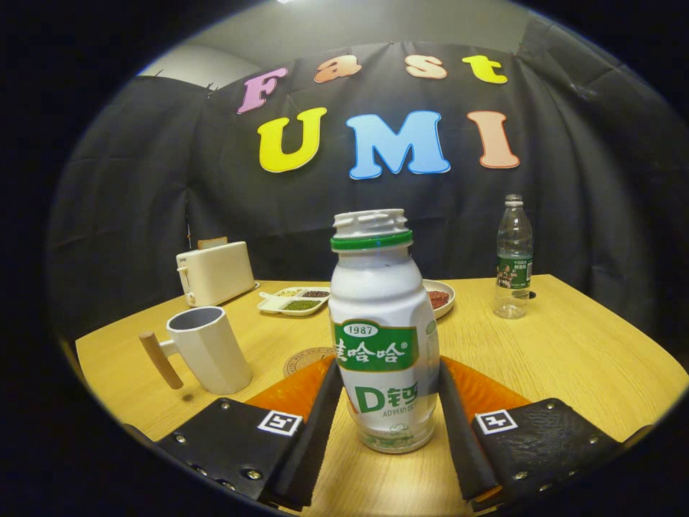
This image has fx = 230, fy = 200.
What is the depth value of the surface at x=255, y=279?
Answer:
1023 mm
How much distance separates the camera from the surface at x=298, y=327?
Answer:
406 mm
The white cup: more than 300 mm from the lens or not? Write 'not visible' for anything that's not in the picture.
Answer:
No
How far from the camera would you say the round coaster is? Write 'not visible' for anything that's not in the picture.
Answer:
285 mm
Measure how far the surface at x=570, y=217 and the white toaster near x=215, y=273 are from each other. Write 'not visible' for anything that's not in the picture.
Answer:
1133 mm
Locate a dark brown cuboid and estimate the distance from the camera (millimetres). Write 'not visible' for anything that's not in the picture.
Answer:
not visible
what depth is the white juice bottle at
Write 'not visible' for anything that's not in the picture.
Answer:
92 mm
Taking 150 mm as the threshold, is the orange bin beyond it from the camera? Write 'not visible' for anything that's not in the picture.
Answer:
not visible
